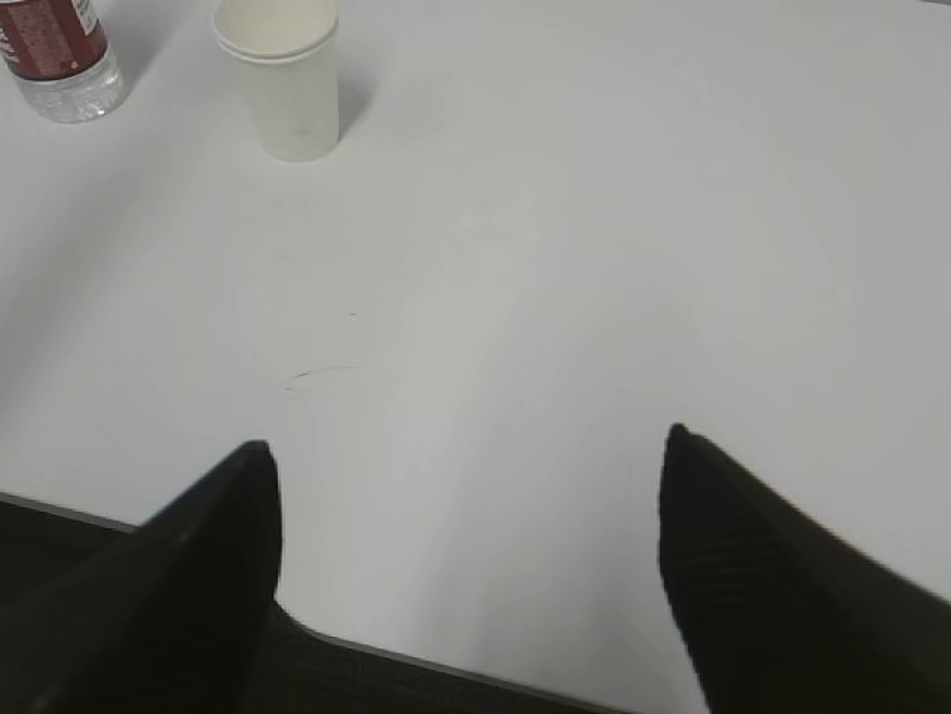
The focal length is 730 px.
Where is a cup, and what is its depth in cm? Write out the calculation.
Position in the image: (284, 76)
Edges: (234, 81), (337, 79)
Size in pixels = √((337 − 234)² + (81 − 79)²) = 103 px
Actual size ≈ 6.0 cm
Depth = focal length × actual size ÷ size in pixels = 730 × 6.0 ÷ 103 = 42.5 cm
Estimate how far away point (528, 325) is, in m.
0.41
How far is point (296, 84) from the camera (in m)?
0.43
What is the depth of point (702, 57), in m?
0.57
